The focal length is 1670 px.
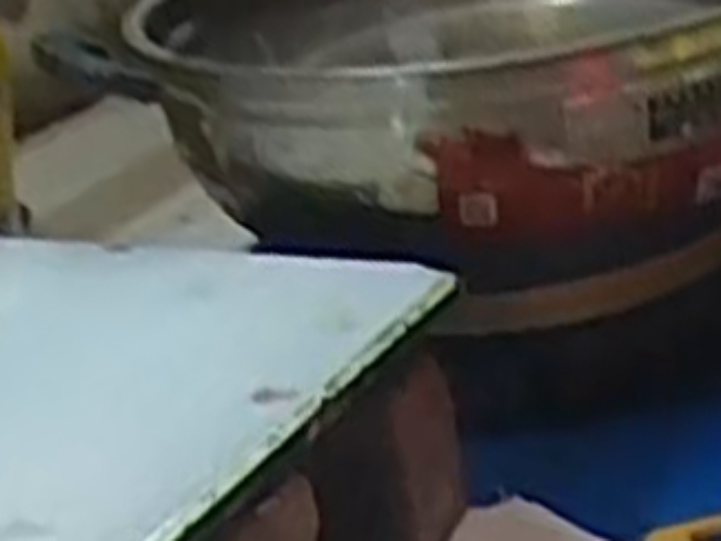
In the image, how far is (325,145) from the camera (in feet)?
2.15

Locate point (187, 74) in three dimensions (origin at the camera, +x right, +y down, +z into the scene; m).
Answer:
(-0.068, -0.078, 0.677)

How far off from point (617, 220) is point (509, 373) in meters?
0.11

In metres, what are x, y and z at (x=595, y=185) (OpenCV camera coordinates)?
(0.092, -0.034, 0.648)

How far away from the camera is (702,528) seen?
0.64 meters

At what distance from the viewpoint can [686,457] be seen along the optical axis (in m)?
0.73

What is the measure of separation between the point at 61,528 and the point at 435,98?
229 mm

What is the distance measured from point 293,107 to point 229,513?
203 mm

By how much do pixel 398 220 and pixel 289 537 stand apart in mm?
180

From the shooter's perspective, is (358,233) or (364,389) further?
(358,233)

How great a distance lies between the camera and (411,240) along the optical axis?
2.203 ft

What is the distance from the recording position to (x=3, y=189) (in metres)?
0.83

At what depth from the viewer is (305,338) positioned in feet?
1.90

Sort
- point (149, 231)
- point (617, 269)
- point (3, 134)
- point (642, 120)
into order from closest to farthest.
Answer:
1. point (642, 120)
2. point (617, 269)
3. point (3, 134)
4. point (149, 231)

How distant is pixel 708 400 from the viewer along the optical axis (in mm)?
755

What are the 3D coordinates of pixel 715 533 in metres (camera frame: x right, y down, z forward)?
(0.139, 0.104, 0.644)

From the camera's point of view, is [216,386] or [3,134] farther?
[3,134]

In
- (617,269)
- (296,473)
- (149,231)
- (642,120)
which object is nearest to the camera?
(296,473)

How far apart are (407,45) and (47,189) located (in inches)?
11.98

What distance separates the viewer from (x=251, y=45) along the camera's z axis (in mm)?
968

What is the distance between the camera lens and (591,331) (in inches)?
28.95

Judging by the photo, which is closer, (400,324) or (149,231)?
(400,324)

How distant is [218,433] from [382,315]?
79 millimetres
